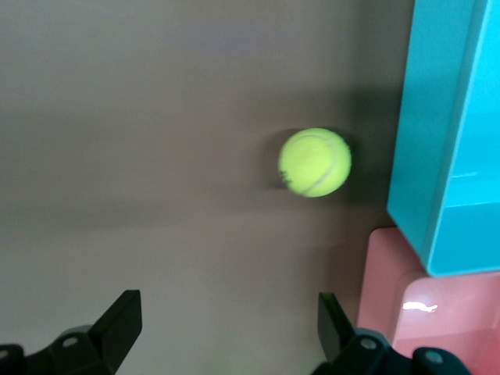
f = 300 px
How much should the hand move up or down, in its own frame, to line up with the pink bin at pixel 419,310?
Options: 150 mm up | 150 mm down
150 mm down
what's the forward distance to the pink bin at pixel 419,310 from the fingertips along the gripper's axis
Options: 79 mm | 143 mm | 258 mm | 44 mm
258 mm
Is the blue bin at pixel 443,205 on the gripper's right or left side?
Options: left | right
right
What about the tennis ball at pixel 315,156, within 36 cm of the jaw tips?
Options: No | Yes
Yes
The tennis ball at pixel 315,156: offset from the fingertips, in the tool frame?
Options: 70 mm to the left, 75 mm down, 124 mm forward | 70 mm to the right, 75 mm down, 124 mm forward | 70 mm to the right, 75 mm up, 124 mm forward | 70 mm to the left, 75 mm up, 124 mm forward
70 mm to the right, 75 mm up, 124 mm forward
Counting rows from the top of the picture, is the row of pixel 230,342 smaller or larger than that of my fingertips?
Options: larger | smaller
larger
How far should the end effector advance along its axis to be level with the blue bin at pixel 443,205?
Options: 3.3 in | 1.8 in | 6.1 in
3.3 in
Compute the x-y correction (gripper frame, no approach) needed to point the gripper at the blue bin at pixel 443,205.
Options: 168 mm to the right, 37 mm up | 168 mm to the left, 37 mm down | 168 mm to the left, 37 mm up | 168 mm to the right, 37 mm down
168 mm to the right, 37 mm up
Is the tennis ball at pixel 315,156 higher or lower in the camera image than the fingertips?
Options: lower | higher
higher
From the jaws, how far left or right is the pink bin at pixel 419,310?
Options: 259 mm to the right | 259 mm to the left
259 mm to the right
